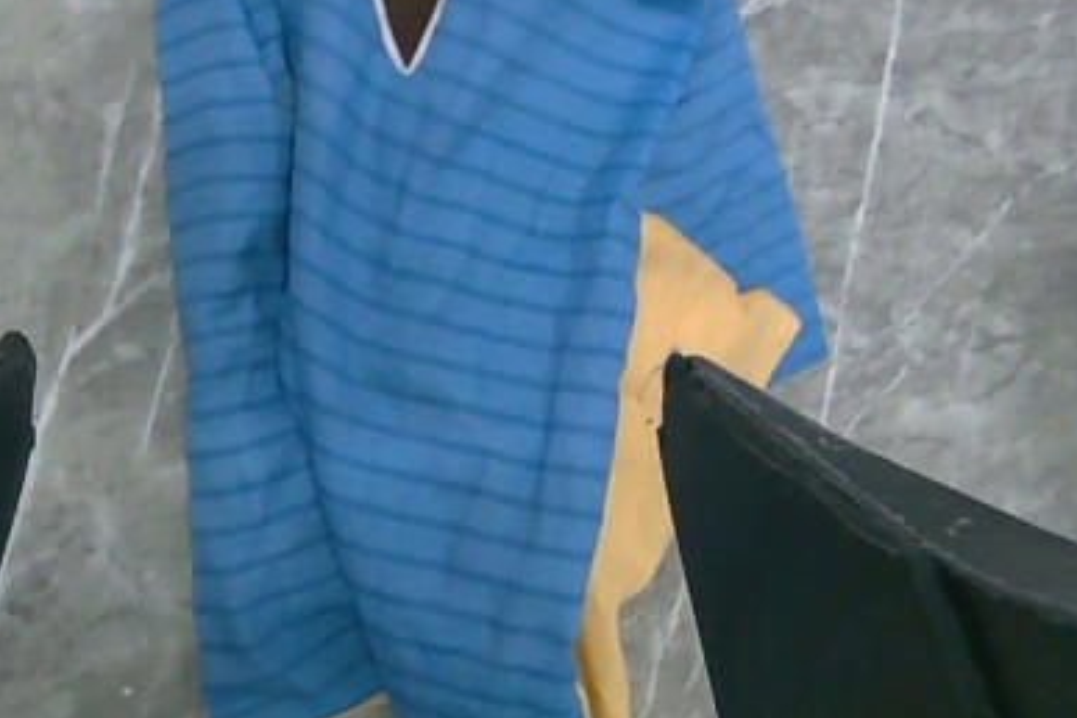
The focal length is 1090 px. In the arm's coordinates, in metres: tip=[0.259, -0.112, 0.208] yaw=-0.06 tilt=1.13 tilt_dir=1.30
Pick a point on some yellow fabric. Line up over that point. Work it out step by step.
Yellow fabric: pixel (691, 313)
Where the gripper would land: (98, 421)
Error right in the picture: about 0.161 m
Error up in the picture: about 0.035 m
Picture right, in the arm's axes = (cos(yaw), sin(yaw)) = (cos(-0.06), sin(-0.06)) = (0.998, -0.060)
Picture up, in the arm's axes = (-sin(yaw), cos(yaw)) = (0.060, 0.998)
Move = error right * picture right + error up * picture up = 0.161 * (0.998, -0.060) + 0.035 * (0.060, 0.998) = (0.163, 0.025) m
Goal = tip + move = (0.259, -0.112) + (0.163, 0.025) = (0.422, -0.087) m
Length of the move = sqrt(0.163^2 + 0.025^2) = 0.165 m
Lined up to begin with (within 0.02 m)? 0.165 >= 0.02, so no
